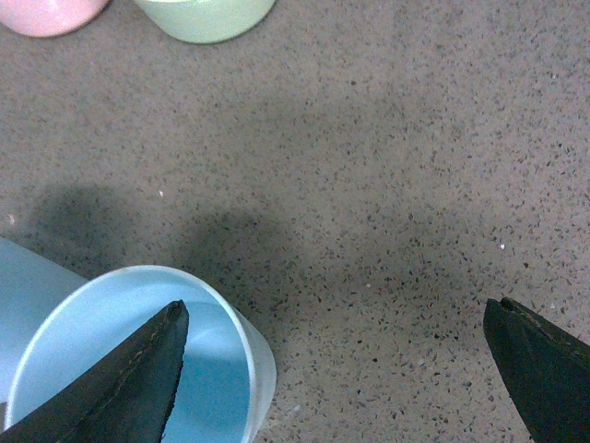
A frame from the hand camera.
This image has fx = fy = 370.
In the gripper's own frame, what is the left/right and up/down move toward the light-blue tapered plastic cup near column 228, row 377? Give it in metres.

left by 0.041 metres / down by 0.086 metres

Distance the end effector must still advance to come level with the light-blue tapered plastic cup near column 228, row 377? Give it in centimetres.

4.4 centimetres

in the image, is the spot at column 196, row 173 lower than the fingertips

no

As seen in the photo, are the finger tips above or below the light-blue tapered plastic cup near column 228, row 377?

above

